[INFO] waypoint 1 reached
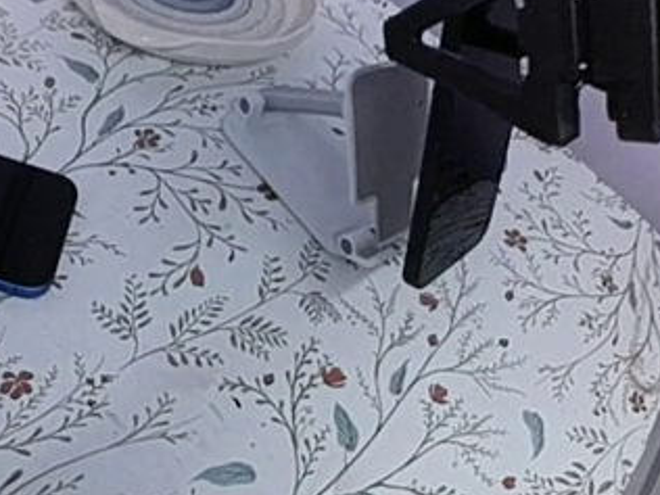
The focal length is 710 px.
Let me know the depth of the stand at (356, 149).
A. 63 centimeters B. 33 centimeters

B

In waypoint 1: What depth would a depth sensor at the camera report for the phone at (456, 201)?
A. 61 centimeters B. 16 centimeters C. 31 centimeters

C

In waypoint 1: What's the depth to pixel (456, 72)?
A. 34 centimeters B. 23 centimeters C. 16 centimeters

B

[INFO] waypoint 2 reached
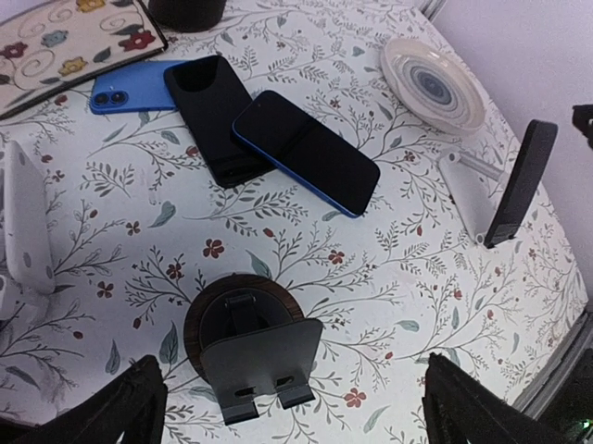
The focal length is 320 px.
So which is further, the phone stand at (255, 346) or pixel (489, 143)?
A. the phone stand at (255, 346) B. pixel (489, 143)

B

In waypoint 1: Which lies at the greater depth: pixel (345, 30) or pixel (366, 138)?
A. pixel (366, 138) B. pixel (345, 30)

B

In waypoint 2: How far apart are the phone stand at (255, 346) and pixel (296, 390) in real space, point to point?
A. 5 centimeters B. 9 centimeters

B

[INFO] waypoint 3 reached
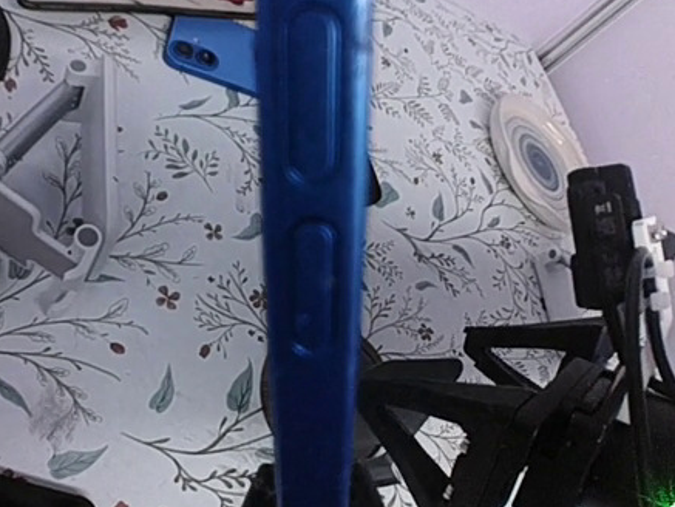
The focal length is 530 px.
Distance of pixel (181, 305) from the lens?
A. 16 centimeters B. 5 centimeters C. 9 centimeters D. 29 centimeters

D

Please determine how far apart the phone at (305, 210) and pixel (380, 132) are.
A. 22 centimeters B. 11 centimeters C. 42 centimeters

C

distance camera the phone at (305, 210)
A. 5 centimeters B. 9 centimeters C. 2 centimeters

A

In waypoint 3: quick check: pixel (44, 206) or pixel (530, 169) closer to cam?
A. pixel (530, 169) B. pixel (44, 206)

B

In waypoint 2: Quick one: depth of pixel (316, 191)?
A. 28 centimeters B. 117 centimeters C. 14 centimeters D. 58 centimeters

A

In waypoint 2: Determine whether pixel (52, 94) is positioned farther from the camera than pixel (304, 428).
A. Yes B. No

A

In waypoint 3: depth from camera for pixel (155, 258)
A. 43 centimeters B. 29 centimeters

B

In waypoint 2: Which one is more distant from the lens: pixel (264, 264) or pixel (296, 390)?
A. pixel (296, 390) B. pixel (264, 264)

B

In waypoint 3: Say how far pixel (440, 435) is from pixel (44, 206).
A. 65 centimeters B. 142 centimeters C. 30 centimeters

C

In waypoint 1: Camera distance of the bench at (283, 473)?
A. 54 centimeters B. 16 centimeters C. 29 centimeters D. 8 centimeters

C

